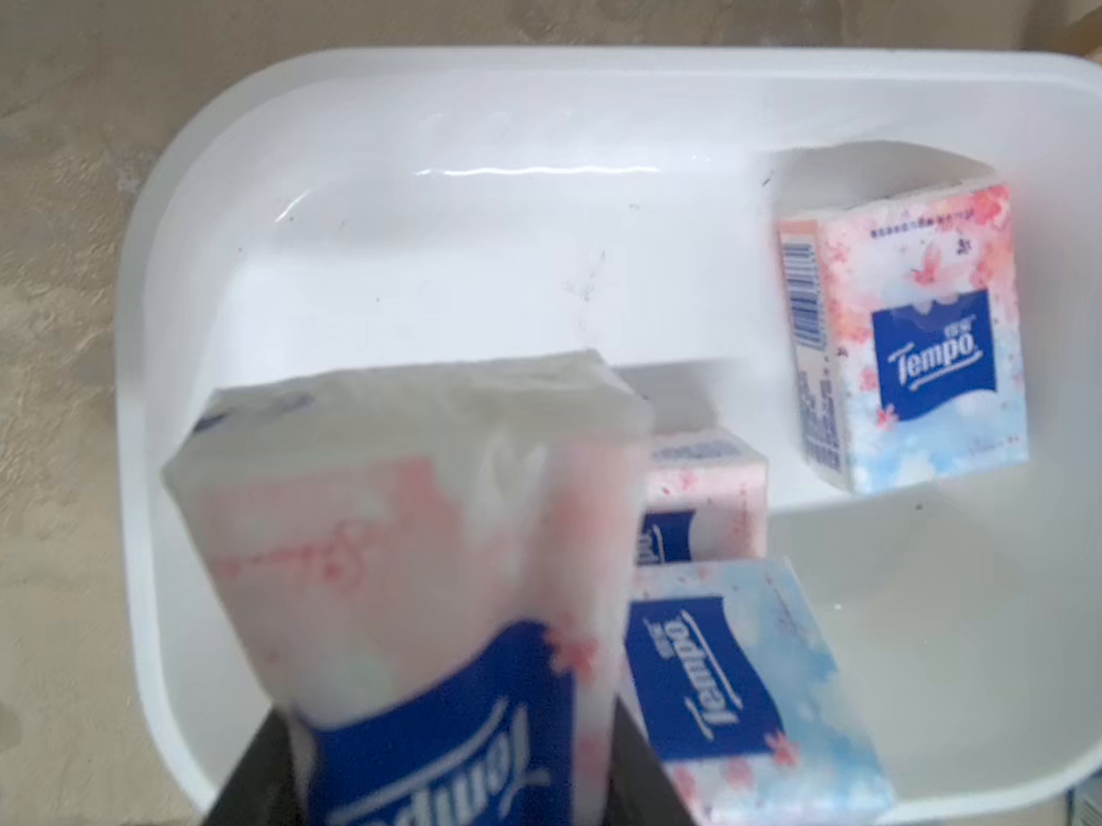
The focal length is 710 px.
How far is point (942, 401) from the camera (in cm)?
19.0
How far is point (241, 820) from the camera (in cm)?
7.1
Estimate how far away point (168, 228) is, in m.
0.135
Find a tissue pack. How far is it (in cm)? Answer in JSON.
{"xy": [899, 271], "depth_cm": 18.6}
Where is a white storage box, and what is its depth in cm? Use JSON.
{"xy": [404, 204], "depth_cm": 19.6}
